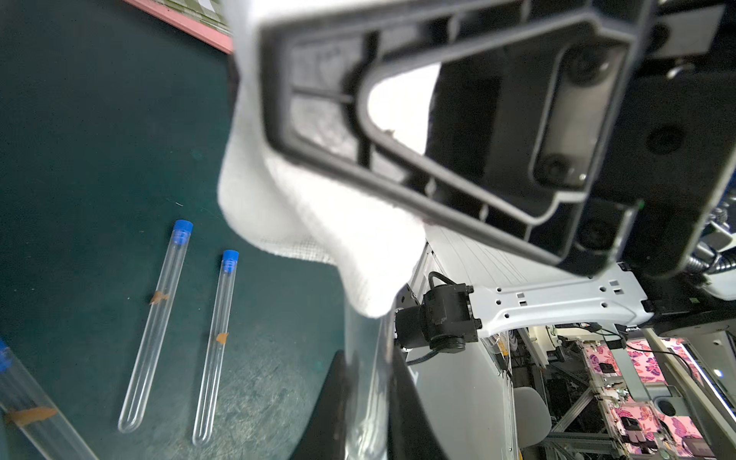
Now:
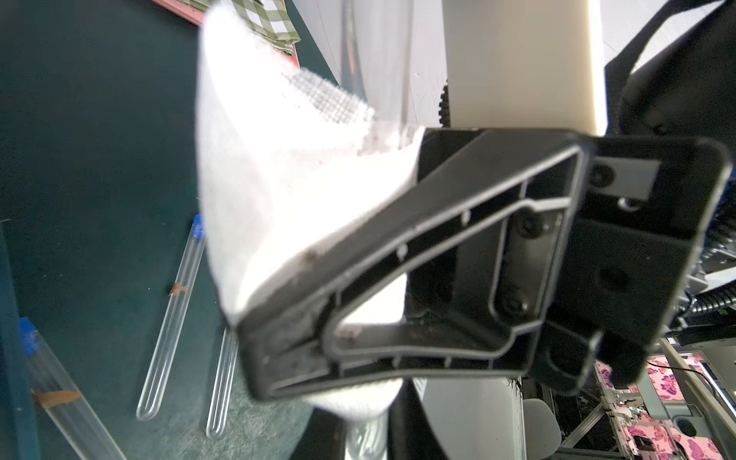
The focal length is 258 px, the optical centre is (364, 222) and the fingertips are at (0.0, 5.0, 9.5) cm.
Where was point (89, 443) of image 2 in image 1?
[69, 458]
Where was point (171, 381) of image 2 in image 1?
[154, 391]
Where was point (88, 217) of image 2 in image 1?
[60, 228]
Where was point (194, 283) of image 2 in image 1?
[176, 290]
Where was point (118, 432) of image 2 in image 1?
[99, 446]
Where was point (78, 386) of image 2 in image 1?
[54, 402]
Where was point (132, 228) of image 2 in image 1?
[108, 237]
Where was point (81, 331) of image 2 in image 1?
[56, 345]
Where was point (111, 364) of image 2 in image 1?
[89, 378]
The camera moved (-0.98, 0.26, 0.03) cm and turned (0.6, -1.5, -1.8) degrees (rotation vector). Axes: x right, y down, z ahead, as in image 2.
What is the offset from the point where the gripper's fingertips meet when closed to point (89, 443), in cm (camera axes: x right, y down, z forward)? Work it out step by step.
In image 1: (69, 458)
Lens distortion: small
Without the rotation = (69, 458) rotated by (-0.6, 1.5, 1.8) degrees = (74, 447)
Disparity in x = 74 − 89 = -15 px
Pixels from centre = 74 − 364 = -290 px
Depth = (focal length × move right − pixels from centre × move ahead) ÷ disparity = (258 × (-0.98) − (-290) × 0.03) ÷ (-15) = (-252.84 − (-8.7)) ÷ (-15) = -244.14 ÷ (-15) = 16.3 cm
Right of the camera ≈ -17.4 cm
Down from the camera ≈ 13.1 cm
Offset = (right, down, depth) − fingertips = (-17.4, 13.1, 16.3) − (0.0, 5.0, 9.5) = (-17.4, 8.1, 6.8) cm
Between the fingers? no
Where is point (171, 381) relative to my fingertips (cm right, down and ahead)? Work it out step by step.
In image 1: (154, 391)
Lens distortion: small
Without the rotation = (154, 391) rotated by (-0.6, 1.5, 1.8) degrees = (159, 385)
Disparity in x = 159 − 171 = -12 px
Pixels from centre = 159 − 364 = -205 px
Depth = (focal length × move right − pixels from centre × move ahead) ÷ disparity = (258 × (-0.98) − (-205) × 0.03) ÷ (-12) = (-252.84 − (-6.15)) ÷ (-12) = -246.69 ÷ (-12) = 20.6 cm
Right of the camera ≈ -15.4 cm
Down from the camera ≈ 11.9 cm
Offset = (right, down, depth) − fingertips = (-15.4, 11.9, 20.6) − (0.0, 5.0, 9.5) = (-15.4, 6.9, 11.1) cm
Between the fingers? no
